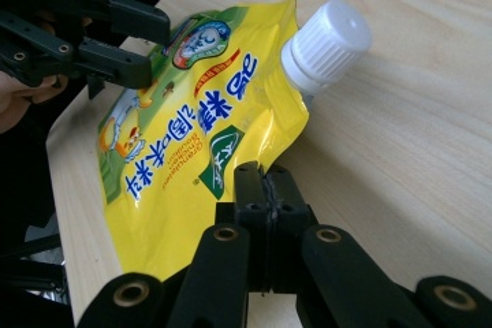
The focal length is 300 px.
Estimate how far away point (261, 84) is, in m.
0.112
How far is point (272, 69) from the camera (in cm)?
10.6
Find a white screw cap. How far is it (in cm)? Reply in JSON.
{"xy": [324, 48], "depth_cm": 8.3}
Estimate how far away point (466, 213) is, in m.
0.103
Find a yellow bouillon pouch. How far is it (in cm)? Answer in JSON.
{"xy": [217, 116], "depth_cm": 13.5}
